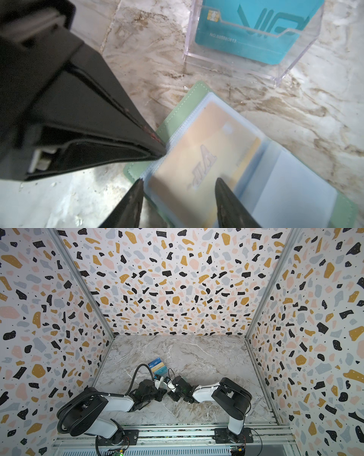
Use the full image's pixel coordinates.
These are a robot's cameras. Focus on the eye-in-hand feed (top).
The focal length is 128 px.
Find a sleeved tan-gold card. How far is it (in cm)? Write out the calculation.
Location: (187, 154)
Endpoints: (172, 212), (239, 122)
Apparent span = √((239 - 172)² + (212 - 122)²) = 112 px
Actual span ≈ 8.7 cm
Distance = focal length · actual span / apparent span = 128 · 8.7 / 112 = 9.9 cm
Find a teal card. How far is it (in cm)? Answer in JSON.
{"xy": [245, 39], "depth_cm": 12.6}
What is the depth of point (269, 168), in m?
0.102
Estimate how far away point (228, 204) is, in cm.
7.0
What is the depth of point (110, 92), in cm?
6.8
